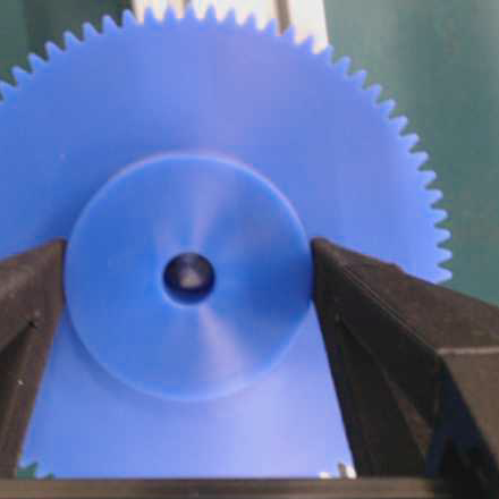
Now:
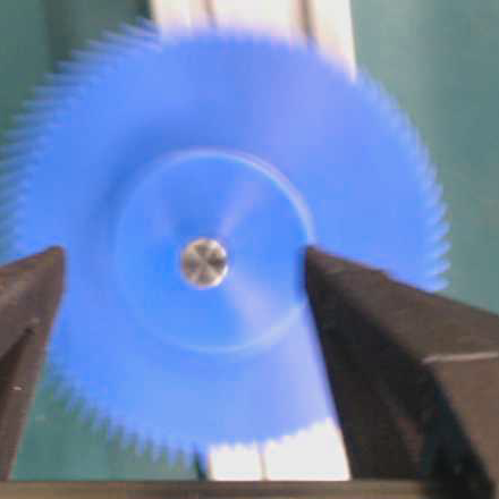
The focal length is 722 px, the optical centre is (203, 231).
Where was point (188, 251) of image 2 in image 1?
moved
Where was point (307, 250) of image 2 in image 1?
moved
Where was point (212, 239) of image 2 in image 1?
moved
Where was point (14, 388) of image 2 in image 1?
on the gripper
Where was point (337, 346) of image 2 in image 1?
on the gripper
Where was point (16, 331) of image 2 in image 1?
on the gripper
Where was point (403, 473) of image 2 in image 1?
on the gripper
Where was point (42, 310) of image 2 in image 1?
on the gripper
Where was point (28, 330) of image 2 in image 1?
on the gripper
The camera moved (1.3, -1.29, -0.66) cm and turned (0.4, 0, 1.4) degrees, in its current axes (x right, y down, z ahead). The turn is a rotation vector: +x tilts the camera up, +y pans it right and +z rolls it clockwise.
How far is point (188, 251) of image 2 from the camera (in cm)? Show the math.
Match in image 1: it moved, so can't triangulate
Depth by eye ≈ 20.1 cm
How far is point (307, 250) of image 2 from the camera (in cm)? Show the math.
Match in image 1: it moved, so can't triangulate
Depth by eye ≈ 15.8 cm
